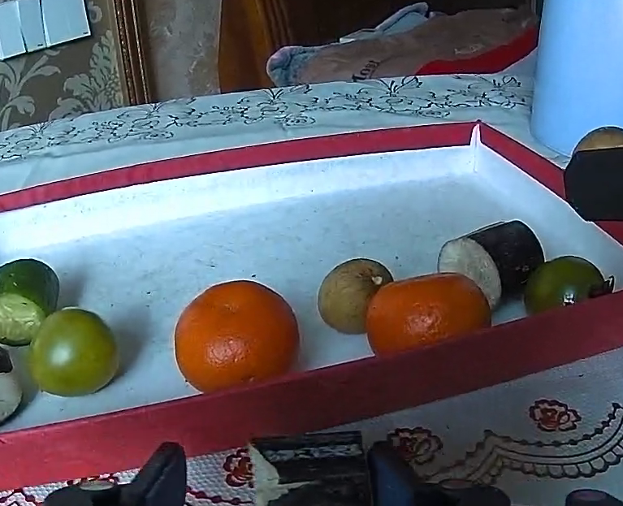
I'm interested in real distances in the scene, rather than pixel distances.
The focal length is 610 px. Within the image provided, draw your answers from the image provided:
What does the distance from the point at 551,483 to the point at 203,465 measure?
113mm

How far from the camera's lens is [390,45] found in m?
1.252

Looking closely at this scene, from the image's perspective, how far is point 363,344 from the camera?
236 millimetres

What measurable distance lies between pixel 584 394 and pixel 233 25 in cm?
116.2

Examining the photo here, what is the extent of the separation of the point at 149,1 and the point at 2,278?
1.016m

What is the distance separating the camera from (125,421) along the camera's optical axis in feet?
0.548

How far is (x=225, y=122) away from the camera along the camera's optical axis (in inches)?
21.05

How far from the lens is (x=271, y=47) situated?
119.2cm

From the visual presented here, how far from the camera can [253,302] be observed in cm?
20.5

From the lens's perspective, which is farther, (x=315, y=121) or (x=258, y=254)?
(x=315, y=121)

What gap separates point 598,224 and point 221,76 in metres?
1.116

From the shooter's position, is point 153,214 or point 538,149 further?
point 538,149

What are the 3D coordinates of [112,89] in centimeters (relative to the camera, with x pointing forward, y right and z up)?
(102.6, -35.1, 29.9)

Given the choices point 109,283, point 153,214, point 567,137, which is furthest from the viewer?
point 567,137

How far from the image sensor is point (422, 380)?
194 mm

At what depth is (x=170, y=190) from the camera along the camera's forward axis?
33.8 cm

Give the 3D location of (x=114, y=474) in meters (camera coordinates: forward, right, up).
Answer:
(0.182, -0.064, -0.072)

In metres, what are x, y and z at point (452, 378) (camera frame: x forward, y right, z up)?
(0.199, 0.048, -0.042)

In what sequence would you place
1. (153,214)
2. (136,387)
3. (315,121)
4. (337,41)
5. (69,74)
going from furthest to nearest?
(337,41), (69,74), (315,121), (153,214), (136,387)

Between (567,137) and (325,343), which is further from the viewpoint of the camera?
(567,137)

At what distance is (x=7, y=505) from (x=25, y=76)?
2.870ft

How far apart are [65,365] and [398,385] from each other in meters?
0.116

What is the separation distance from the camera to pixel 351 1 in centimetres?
142.2
